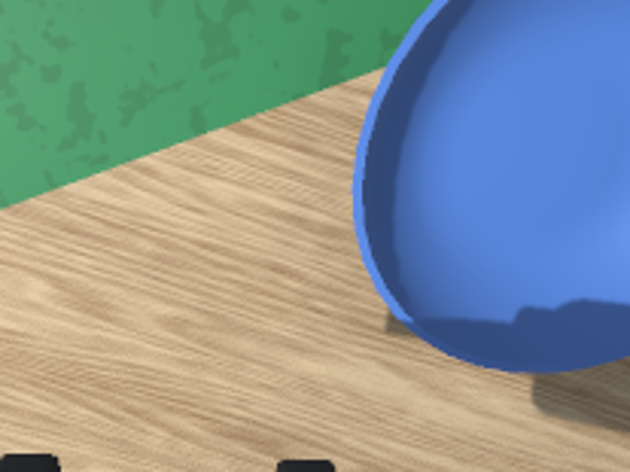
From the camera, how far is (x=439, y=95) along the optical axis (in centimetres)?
22.8

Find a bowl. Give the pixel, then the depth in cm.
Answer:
(601, 132), 24.3 cm

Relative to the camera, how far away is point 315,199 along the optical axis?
238 mm

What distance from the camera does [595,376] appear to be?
0.905ft

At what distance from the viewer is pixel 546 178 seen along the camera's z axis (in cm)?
24.5

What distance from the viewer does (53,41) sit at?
0.21 meters

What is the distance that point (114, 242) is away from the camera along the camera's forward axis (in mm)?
229

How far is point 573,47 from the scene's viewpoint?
9.22 inches
